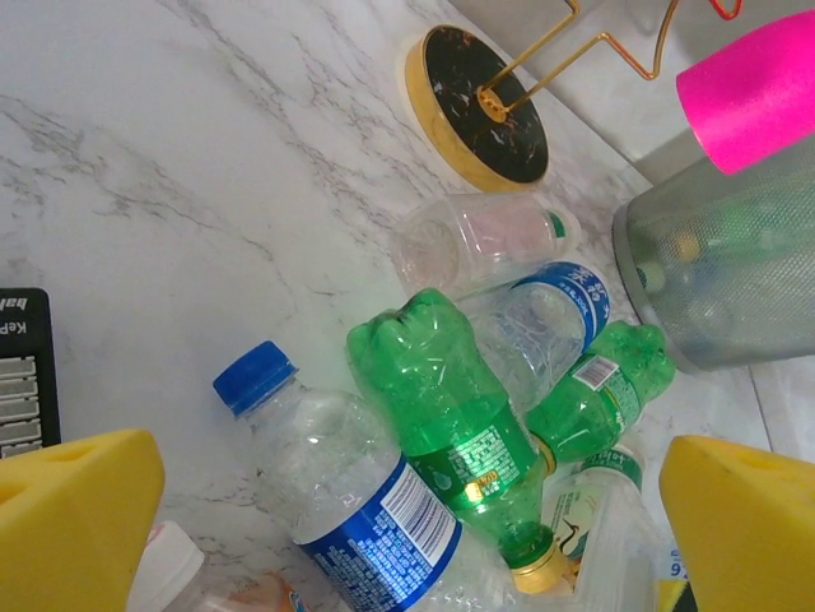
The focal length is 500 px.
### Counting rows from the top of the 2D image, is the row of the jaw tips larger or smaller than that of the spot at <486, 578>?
The row number is smaller for the jaw tips.

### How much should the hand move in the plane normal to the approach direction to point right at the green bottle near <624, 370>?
Aligning the claw with the green bottle near <624, 370> in the end effector's frame takes 14.0 cm right and 12.8 cm down.

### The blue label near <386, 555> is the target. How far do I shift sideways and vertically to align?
Pointing the fingers straight at the blue label near <386, 555> calls for a shift of 0.9 cm left and 9.9 cm down.

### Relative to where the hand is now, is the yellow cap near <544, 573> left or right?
Horizontally, the yellow cap near <544, 573> is offset from the gripper to the right.

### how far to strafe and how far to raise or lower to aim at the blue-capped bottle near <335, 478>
To point right at the blue-capped bottle near <335, 478>, I need to shift 2.8 cm left and 7.4 cm down.

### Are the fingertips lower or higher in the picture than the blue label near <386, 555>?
In the picture, the fingertips appear higher than the blue label near <386, 555>.

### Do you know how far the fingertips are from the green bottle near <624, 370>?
The green bottle near <624, 370> lies roughly 27.5 cm from the fingertips.

